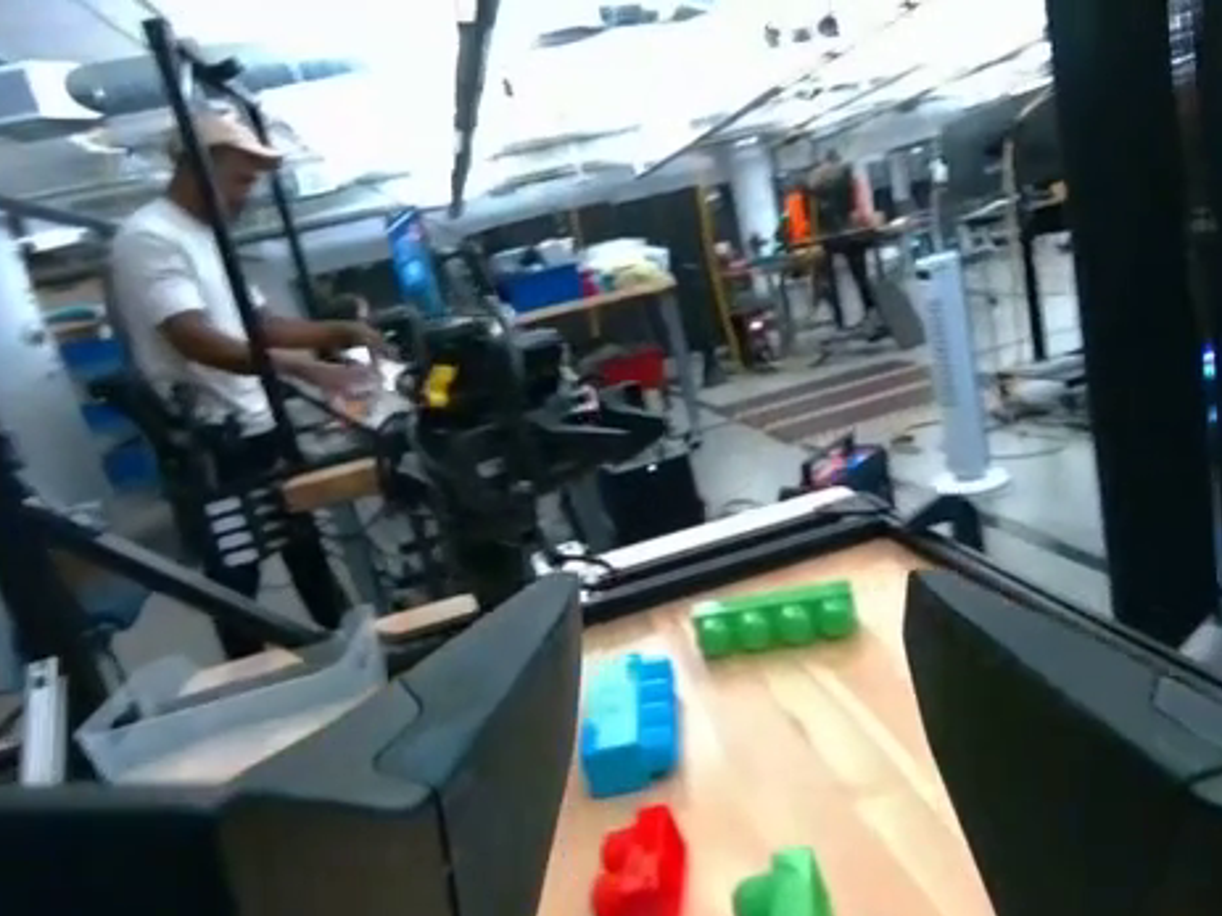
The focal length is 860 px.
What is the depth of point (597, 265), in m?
3.743
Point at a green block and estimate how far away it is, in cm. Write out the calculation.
Location: (795, 616)
Endpoints: (697, 633), (853, 607)
Apparent size = √((853 - 697)² + (633 - 607)²) = 158 px
Actual size ≈ 11.9 cm
Depth = focal length · actual size / apparent size = 860 · 11.9 / 158 = 64.8 cm
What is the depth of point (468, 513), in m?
0.684
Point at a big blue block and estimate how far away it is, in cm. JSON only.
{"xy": [629, 727], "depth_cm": 53.7}
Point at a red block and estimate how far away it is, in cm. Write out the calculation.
Location: (642, 883)
Endpoints: (603, 869), (684, 878)
Apparent size = √((684 - 603)² + (878 - 869)²) = 81 px
Actual size ≈ 4.0 cm
Depth = focal length · actual size / apparent size = 860 · 4.0 / 81 = 42.5 cm
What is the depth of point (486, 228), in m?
4.482
